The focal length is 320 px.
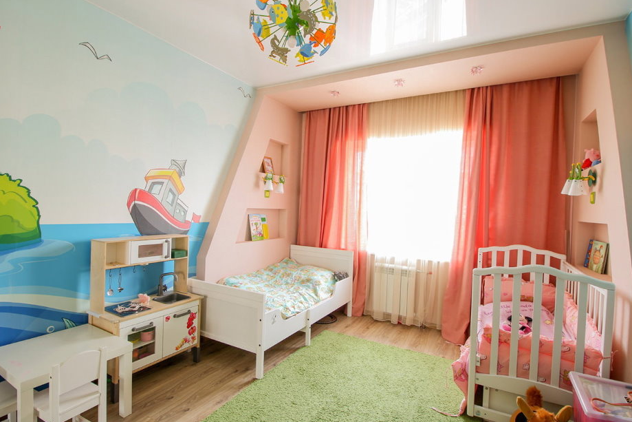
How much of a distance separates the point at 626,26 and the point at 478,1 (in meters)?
1.11

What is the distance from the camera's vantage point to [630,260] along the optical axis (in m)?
1.91

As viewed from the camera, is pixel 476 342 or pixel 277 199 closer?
pixel 476 342

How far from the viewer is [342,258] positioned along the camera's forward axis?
165 inches

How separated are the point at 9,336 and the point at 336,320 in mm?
3012

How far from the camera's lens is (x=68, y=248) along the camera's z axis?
2.38 metres

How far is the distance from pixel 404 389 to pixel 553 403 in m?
1.00

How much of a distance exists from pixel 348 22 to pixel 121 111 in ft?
6.38

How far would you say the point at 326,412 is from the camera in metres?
2.26

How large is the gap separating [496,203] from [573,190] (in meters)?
0.86

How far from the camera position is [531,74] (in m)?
3.13

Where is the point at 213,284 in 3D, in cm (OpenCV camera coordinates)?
(-94, 68, 297)

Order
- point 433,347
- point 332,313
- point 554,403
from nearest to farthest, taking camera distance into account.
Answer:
point 554,403 < point 433,347 < point 332,313

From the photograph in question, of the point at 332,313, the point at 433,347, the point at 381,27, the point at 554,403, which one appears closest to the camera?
the point at 554,403

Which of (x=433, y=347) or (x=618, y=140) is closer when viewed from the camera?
(x=618, y=140)

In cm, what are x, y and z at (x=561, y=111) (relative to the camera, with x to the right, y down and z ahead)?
(240, -97, 315)

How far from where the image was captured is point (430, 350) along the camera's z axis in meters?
3.28

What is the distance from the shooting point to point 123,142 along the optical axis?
2.70 m

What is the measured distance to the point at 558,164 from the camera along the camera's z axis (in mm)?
3192

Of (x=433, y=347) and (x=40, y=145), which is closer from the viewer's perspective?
(x=40, y=145)

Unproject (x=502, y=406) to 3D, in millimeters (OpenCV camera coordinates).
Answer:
(1234, 1293, 2114)

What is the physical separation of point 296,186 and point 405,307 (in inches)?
87.5

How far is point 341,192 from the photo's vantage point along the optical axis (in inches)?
172
